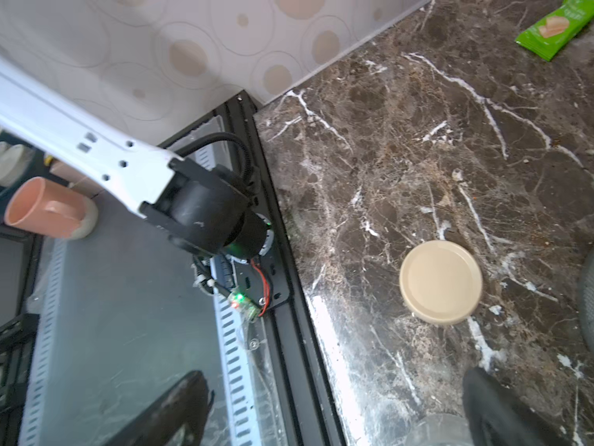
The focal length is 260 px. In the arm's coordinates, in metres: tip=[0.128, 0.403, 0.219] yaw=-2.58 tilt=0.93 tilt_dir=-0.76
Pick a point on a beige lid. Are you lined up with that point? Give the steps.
Beige lid: pixel (439, 275)
Going straight down, the gripper lands at: (399, 369)
Error right in the picture ~ 0.050 m
Error up in the picture ~ 0.084 m
Picture right, in the arm's axes = (cos(yaw), sin(yaw)) = (cos(-2.58), sin(-2.58)) = (-0.846, -0.533)
Picture up, in the arm's axes = (-sin(yaw), cos(yaw)) = (0.533, -0.846)
Move = error right * picture right + error up * picture up = 0.050 * (-0.846, -0.533) + 0.084 * (0.533, -0.846) = (0.002, -0.098) m
Goal = tip + move = (0.128, 0.403) + (0.002, -0.098) = (0.130, 0.305) m
Length of the move = sqrt(0.002**2 + (-0.098)**2) = 0.098 m
Lined up (within 0.02 m)? 0.098 >= 0.02, so no
